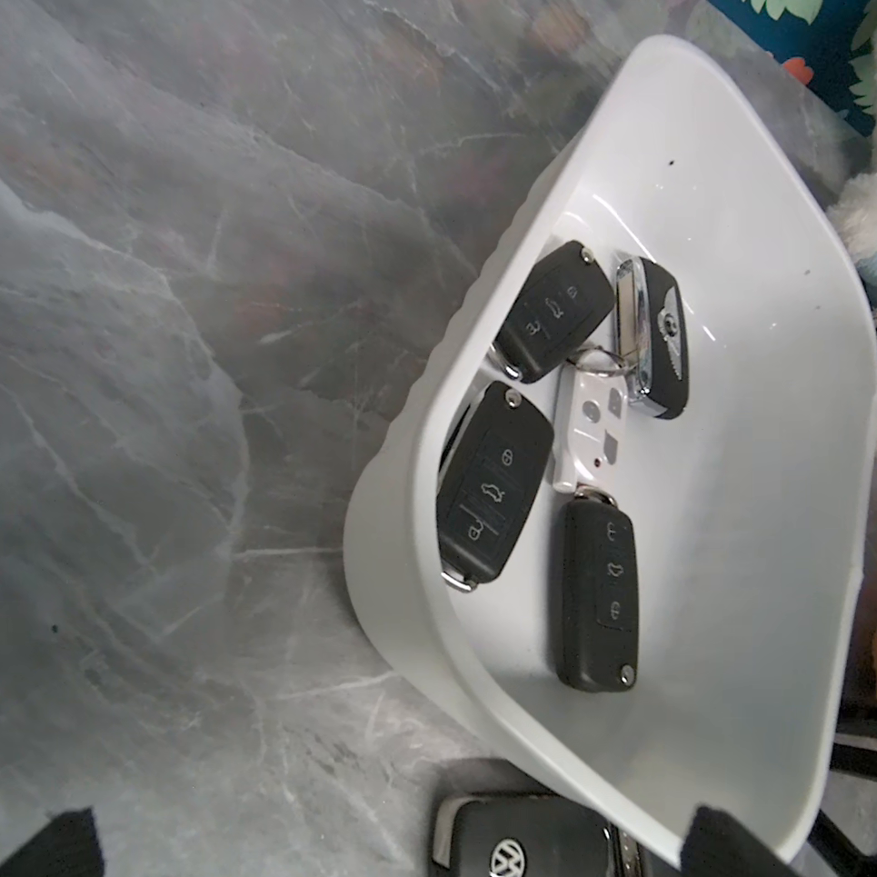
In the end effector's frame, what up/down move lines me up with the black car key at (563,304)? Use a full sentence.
In the tool frame, the vertical correction needed to align with the black car key at (563,304) is 0.045 m up.

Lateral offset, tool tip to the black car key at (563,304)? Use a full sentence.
The arm's lateral step to align the jaws with the black car key at (563,304) is 0.060 m to the right.

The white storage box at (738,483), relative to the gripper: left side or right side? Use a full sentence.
To center on the white storage box at (738,483), the arm must translate right.

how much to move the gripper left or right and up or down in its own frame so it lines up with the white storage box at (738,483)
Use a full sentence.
The in-plane displacement from the gripper axis to the white storage box at (738,483) amounts to 0.146 m to the right and 0.027 m down.

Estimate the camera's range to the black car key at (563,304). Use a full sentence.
The camera is separated from the black car key at (563,304) by 0.231 m.

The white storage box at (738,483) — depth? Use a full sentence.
In this image, the depth of the white storage box at (738,483) is roughly 0.265 m.

